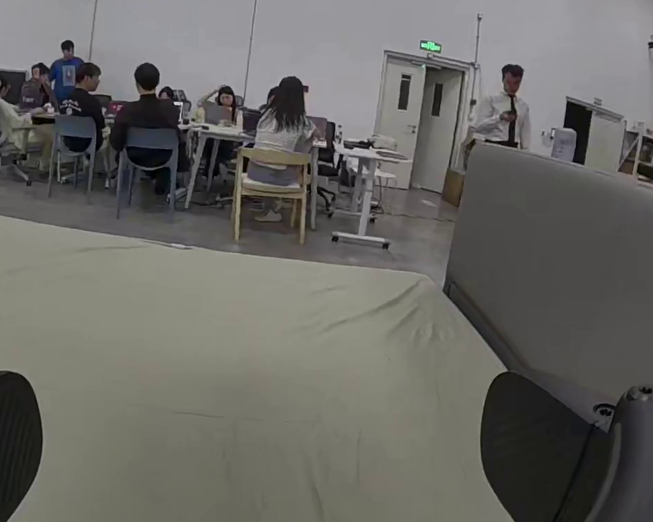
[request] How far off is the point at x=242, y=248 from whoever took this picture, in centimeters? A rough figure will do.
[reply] 281 centimeters
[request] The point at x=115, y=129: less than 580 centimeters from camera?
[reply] yep
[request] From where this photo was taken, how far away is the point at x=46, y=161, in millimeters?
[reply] 3563 millimeters
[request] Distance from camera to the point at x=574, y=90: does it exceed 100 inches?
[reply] yep
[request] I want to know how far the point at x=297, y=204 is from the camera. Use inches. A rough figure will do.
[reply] 135 inches
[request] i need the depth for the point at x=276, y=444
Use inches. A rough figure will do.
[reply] 25 inches
